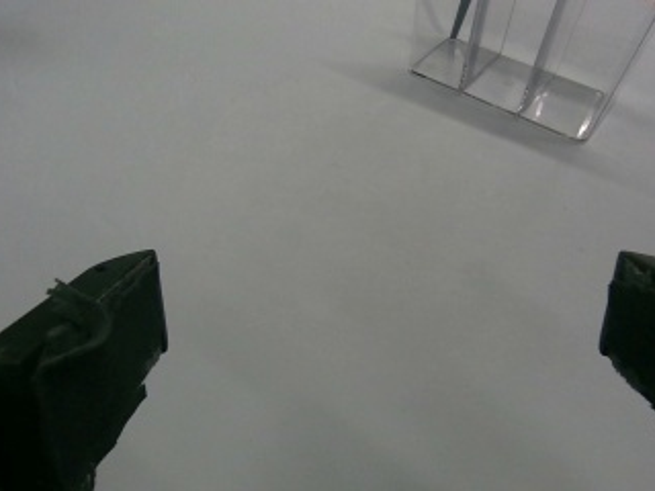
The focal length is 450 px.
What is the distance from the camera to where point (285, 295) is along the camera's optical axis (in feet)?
0.702

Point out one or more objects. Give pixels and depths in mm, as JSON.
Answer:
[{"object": "organizer", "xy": [543, 62], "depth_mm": 250}]

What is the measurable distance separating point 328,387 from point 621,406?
0.119 metres

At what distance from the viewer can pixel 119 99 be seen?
312 mm

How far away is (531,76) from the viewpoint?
0.255 metres

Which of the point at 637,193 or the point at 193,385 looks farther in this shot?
the point at 637,193

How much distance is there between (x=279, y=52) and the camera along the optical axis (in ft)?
1.104

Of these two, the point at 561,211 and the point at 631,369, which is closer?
the point at 631,369

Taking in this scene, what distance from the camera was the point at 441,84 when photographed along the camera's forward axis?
303 millimetres

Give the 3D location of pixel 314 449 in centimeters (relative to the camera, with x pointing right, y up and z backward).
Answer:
(-0.5, -7.9, -17.3)

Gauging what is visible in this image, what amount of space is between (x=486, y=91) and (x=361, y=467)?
24.4 cm

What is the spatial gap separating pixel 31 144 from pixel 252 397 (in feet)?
0.749

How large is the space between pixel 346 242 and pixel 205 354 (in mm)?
87

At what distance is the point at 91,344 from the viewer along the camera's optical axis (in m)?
0.063

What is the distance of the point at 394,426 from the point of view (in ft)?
0.578

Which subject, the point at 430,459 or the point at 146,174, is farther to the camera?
the point at 146,174

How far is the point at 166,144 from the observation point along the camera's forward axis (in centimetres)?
28.1

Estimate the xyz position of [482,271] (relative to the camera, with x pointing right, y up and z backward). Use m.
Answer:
(0.076, -0.012, -0.216)
